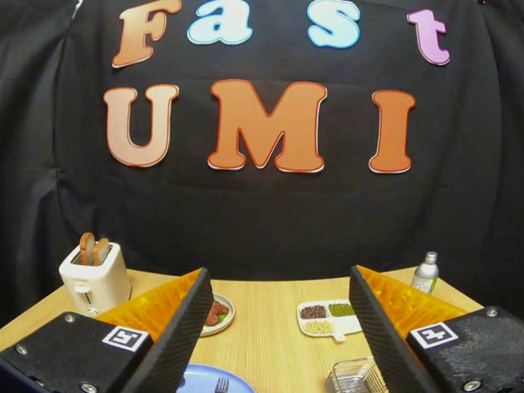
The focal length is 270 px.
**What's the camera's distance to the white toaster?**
0.389 m.

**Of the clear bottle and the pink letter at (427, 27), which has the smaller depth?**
The clear bottle.

